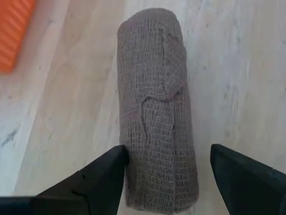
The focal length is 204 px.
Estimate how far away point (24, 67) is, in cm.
15.9
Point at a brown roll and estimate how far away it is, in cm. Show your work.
Pixel: (155, 100)
Endpoints: (119, 115), (190, 108)
Size in the image = √((190 - 119)² + (115 - 108)²) = 71 px
Real size ≈ 3.9 cm
Distance = focal length · real size / size in the image = 204 · 3.9 / 71 = 11.2 cm
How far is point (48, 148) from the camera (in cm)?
14.3
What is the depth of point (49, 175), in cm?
13.9
